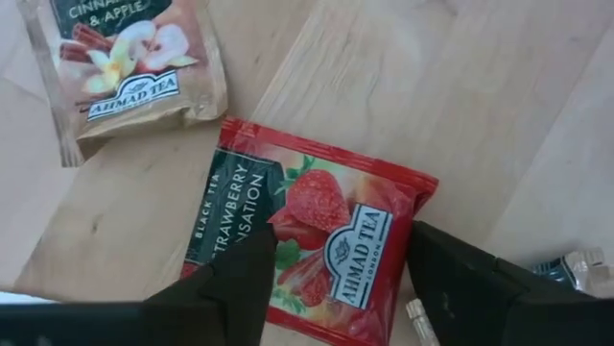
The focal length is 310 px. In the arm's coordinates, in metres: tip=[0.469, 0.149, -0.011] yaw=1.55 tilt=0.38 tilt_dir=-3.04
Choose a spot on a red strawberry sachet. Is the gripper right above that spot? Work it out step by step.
Red strawberry sachet: pixel (317, 241)
Going straight down, the gripper lands at: (338, 230)
Gap right in the picture: about -0.007 m
Gap up in the picture: about -0.001 m
Picture right, in the arm's axes = (cos(yaw), sin(yaw)) = (cos(1.55), sin(1.55)) = (0.021, 1.000)
Picture up, in the arm's axes = (-sin(yaw), cos(yaw)) = (-1.000, 0.021)
Move = gap right * picture right + gap up * picture up = -0.007 * (0.021, 1.000) + (-0.001) * (-1.000, 0.021) = (0.001, -0.007) m
Goal = tip + move = (0.469, 0.149) + (0.001, -0.007) = (0.470, 0.142) m
Length of the move = sqrt(0.001^2 + (-0.007)^2) = 0.007 m
Lined up (within 0.02 m)? 0.007 < 0.02, so yes
